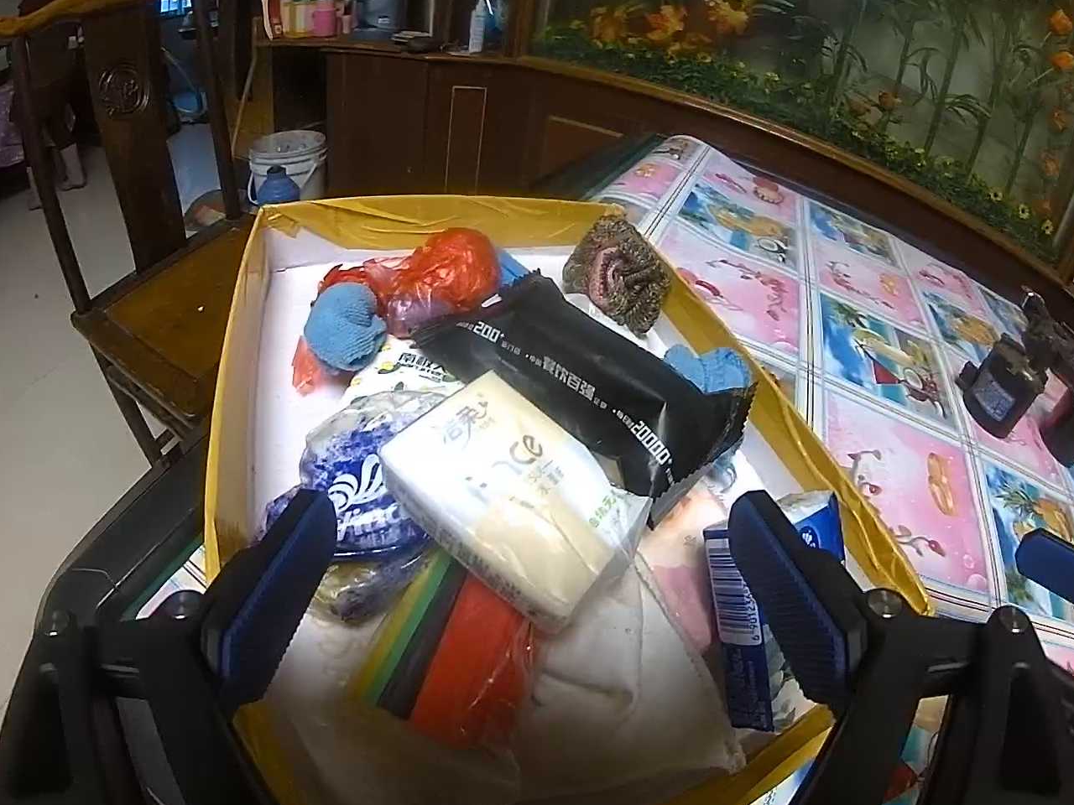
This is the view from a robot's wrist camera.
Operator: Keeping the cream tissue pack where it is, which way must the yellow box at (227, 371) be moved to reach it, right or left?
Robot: right
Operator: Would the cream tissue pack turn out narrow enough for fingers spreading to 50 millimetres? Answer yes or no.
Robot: no
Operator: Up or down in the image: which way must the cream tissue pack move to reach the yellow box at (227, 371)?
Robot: up
